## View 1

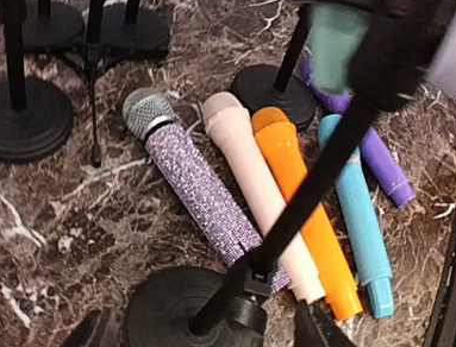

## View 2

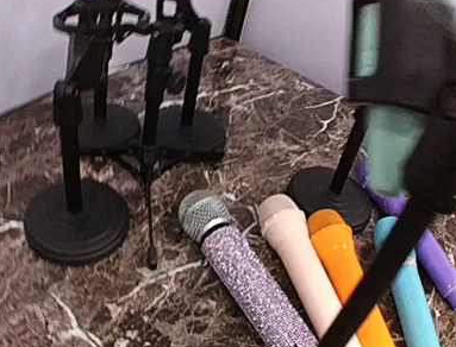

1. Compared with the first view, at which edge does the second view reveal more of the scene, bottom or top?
top
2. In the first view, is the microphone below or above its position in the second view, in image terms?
above
